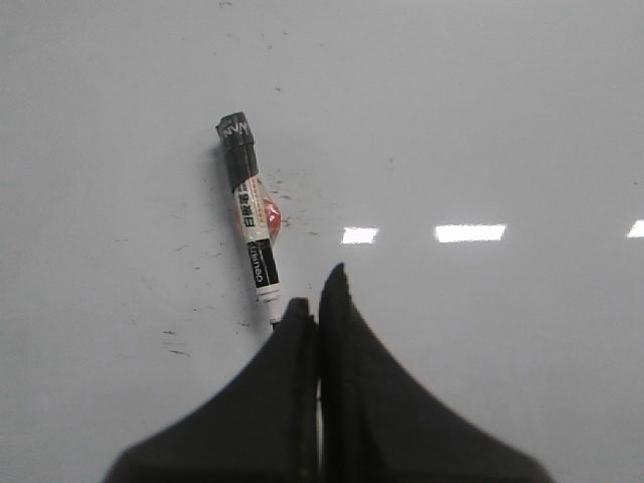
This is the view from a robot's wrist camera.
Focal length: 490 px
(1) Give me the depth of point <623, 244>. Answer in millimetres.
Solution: Depth: 332 mm.
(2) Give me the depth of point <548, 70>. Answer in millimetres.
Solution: Depth: 344 mm.
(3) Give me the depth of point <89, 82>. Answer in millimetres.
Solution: Depth: 333 mm.
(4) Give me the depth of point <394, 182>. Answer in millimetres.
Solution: Depth: 332 mm.
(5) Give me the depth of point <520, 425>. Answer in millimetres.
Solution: Depth: 321 mm.
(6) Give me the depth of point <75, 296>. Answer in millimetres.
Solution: Depth: 318 mm.
